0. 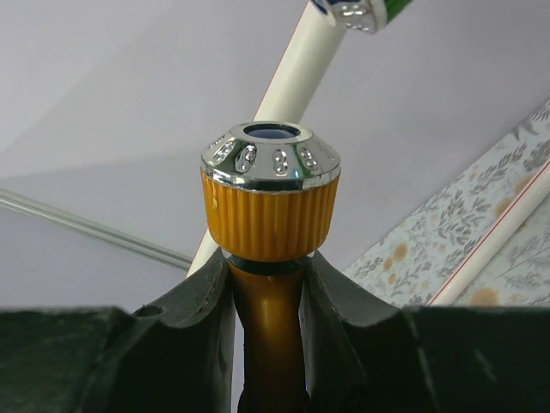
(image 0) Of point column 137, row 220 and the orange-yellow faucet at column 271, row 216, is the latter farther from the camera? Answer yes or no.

no

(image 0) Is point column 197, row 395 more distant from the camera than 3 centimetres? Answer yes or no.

yes

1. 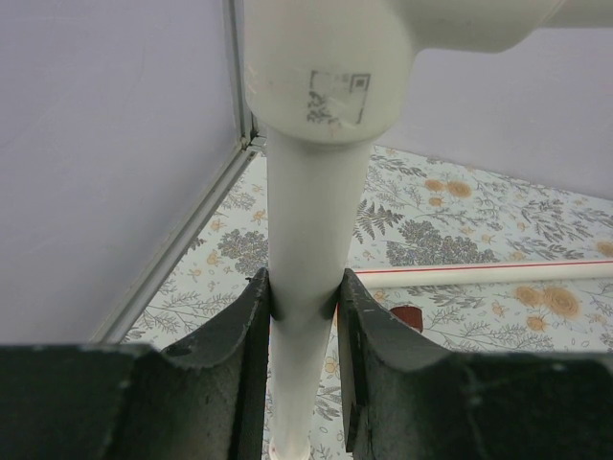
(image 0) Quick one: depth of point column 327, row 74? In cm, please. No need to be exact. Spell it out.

fifty centimetres

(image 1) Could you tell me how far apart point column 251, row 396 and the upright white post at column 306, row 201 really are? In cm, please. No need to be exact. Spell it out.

five centimetres

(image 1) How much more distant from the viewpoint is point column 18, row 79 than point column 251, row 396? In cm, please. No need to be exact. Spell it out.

twenty-one centimetres

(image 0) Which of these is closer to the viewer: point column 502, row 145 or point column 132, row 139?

point column 502, row 145

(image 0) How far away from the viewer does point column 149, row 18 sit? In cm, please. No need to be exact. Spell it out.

forty-eight centimetres

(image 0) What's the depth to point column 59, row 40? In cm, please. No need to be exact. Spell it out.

fifty-two centimetres

